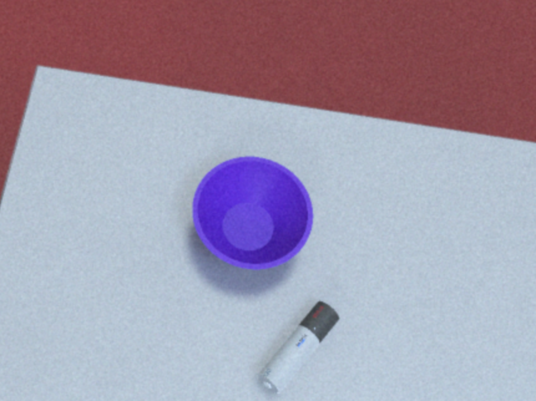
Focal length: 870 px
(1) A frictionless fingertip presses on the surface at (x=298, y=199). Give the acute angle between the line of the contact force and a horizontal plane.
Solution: Around 32°
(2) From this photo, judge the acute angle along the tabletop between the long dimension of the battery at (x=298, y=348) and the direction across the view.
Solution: Around 51°
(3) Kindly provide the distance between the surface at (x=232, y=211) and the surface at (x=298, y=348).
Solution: Around 109 millimeters
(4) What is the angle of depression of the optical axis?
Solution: Around 65°
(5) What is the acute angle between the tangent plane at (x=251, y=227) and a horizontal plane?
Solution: Around 0°
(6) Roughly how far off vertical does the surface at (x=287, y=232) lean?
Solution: Around 37°
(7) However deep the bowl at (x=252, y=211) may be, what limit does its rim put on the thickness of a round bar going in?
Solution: Around 75 millimeters
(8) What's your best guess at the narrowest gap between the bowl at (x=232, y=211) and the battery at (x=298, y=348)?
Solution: Around 36 millimeters
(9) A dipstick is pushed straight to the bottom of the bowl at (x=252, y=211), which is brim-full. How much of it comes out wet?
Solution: Around 28 millimeters
